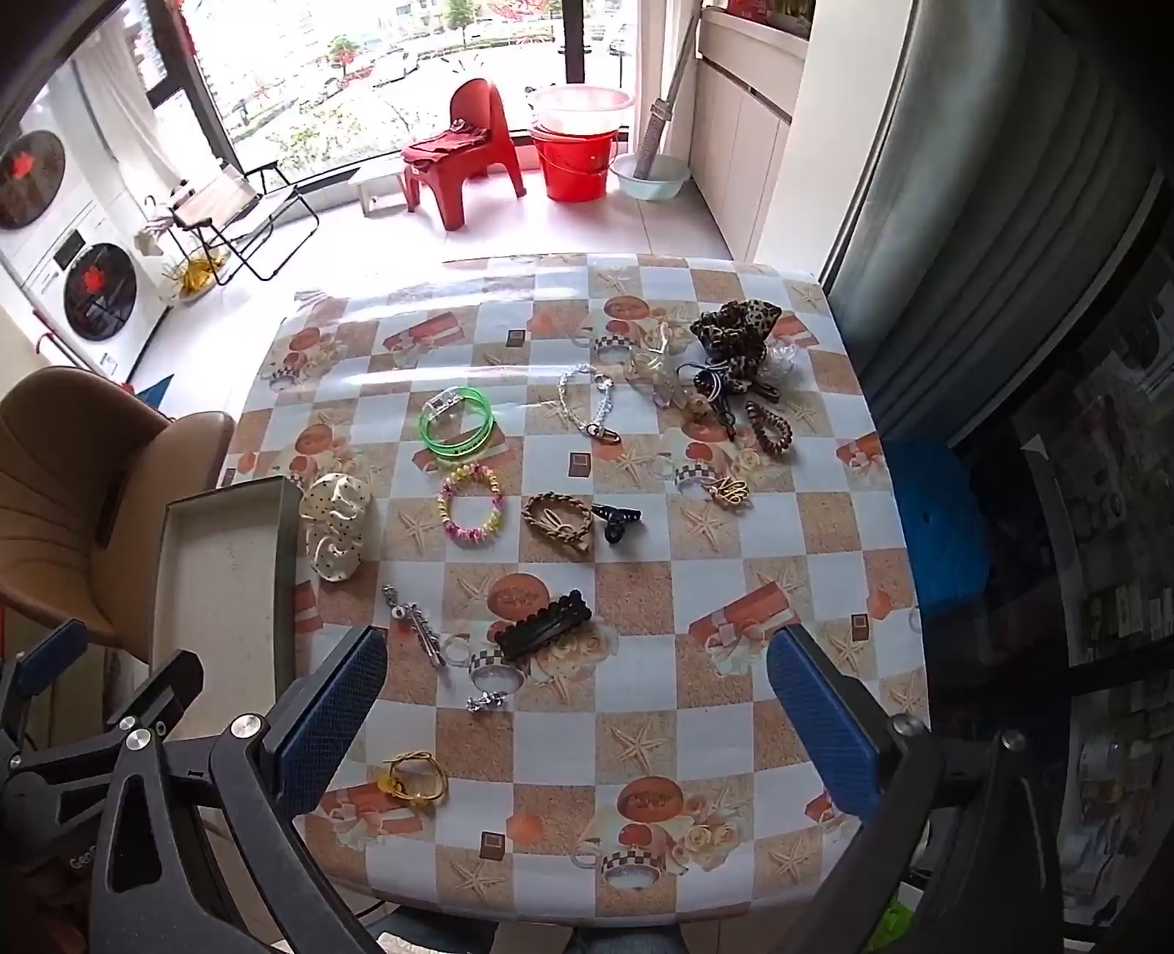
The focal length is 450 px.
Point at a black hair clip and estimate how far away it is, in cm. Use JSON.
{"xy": [569, 610], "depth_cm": 36.0}
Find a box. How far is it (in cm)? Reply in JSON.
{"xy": [230, 541], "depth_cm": 39.3}
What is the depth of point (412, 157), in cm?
125.2
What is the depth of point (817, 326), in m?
0.49
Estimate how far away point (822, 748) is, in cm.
7.6
